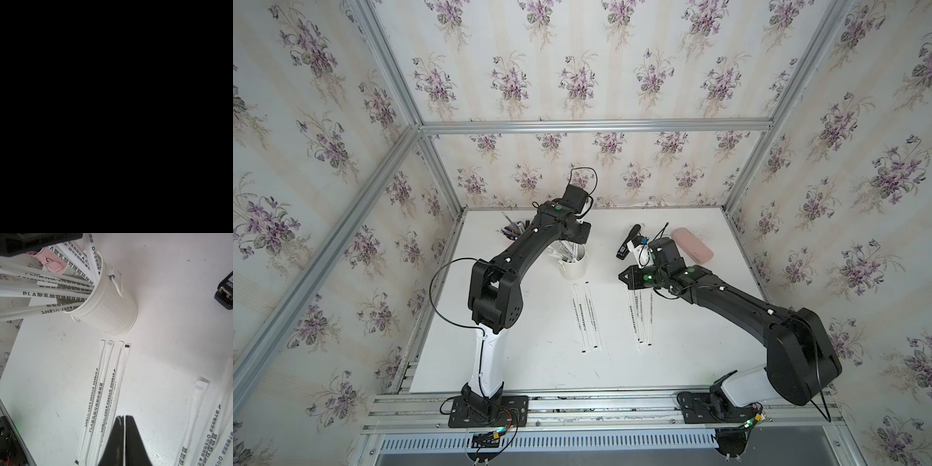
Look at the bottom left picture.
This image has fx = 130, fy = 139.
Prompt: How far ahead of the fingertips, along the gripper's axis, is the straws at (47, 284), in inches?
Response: 6.1

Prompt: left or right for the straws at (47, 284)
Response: left

